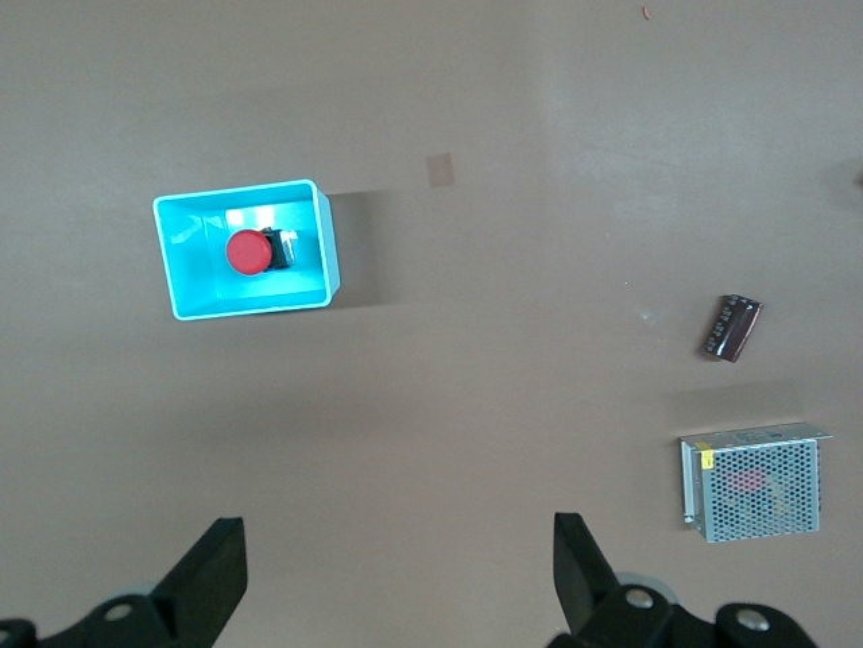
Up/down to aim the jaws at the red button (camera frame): up
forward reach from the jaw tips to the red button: 29.4 centimetres
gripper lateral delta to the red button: 15.0 centimetres left
